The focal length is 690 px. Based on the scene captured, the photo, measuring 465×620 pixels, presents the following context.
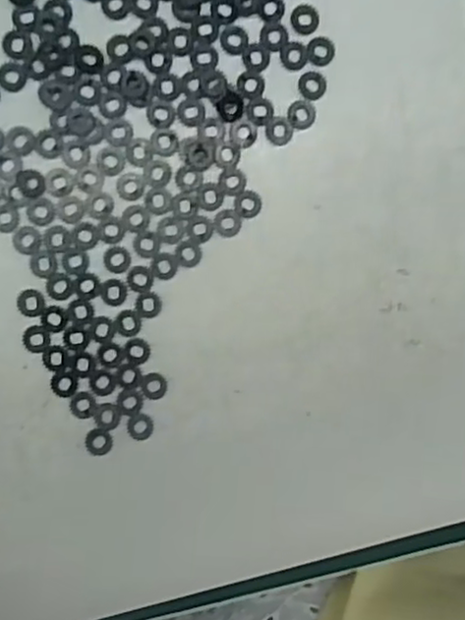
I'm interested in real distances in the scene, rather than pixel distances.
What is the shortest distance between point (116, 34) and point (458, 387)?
0.618ft

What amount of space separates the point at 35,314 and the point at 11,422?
0.04 metres

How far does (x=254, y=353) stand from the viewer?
268mm

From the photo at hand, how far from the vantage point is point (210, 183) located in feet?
0.86

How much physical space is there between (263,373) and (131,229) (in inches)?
2.97

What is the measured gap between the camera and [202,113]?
26.1 centimetres

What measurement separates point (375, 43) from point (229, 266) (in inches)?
3.94

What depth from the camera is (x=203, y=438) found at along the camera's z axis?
26.7 cm

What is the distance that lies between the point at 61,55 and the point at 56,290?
85 millimetres

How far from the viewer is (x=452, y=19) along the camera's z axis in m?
0.27

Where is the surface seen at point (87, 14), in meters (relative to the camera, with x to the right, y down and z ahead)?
(-0.053, -0.107, 0.255)

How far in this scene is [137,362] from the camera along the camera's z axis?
10.40 inches

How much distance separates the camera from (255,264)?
26.6 cm

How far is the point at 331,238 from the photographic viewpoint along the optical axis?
26.8cm

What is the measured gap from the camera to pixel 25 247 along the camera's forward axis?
0.26 metres

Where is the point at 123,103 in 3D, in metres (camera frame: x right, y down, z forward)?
(-0.040, -0.076, 0.258)

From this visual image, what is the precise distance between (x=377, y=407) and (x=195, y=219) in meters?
0.10

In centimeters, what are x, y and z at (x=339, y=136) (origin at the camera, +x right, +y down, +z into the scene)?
(4.1, -6.6, 26.7)
